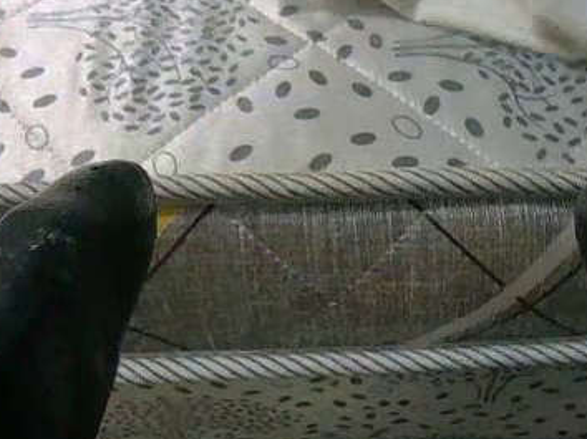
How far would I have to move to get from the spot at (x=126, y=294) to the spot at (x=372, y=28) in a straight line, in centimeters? 19.6
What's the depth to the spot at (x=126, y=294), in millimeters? 94
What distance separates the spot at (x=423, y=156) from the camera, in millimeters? 227
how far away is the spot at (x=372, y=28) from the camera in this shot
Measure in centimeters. 26.2
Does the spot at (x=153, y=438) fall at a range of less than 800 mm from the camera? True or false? true
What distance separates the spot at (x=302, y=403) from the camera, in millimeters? 296
